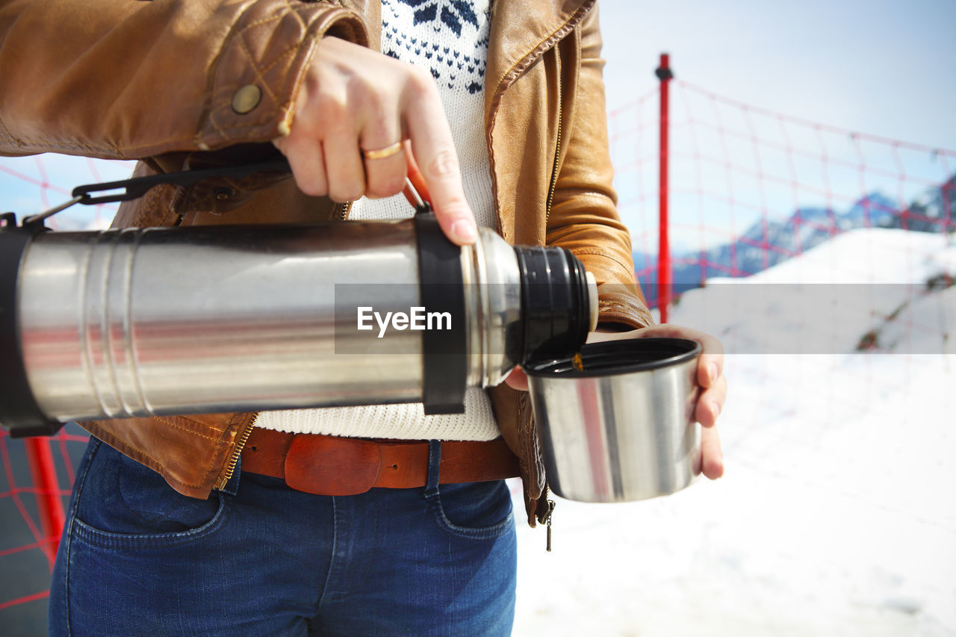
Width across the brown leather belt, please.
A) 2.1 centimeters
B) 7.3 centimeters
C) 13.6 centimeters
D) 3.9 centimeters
D) 3.9 centimeters

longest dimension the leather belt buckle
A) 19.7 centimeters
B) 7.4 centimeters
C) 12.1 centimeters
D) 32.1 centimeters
B) 7.4 centimeters

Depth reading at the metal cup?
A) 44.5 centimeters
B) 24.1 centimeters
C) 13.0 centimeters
A) 44.5 centimeters

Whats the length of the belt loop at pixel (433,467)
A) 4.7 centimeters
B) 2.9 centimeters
A) 4.7 centimeters

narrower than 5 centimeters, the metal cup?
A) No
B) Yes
A) No

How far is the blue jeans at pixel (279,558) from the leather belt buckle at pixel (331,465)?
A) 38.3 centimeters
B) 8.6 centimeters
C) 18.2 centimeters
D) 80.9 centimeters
B) 8.6 centimeters

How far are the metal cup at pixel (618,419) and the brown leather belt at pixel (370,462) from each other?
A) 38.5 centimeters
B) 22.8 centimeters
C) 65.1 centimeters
B) 22.8 centimeters

